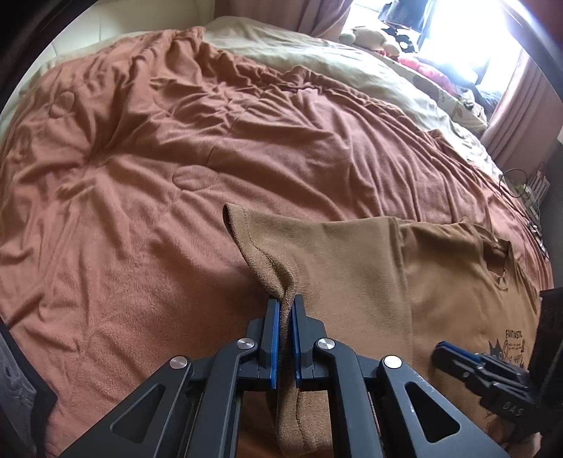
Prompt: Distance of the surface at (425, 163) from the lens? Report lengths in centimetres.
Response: 32.3 centimetres

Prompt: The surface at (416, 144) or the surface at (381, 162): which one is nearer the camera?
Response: The surface at (381, 162)

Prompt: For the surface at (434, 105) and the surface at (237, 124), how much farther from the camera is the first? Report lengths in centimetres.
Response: 33.4 centimetres

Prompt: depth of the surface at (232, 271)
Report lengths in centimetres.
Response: 16.9 centimetres

